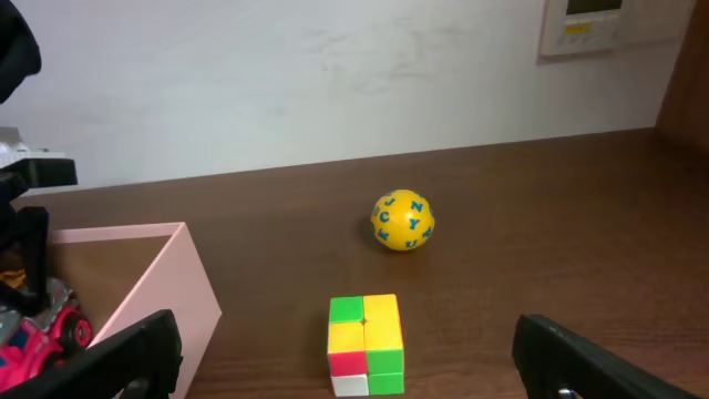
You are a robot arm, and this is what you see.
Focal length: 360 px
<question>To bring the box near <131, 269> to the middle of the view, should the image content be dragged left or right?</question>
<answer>right</answer>
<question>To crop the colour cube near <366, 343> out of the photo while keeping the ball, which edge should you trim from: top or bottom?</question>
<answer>bottom</answer>
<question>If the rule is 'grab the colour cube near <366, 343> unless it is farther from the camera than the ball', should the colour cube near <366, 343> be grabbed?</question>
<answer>yes</answer>
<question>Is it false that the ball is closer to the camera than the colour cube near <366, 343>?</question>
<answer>yes</answer>
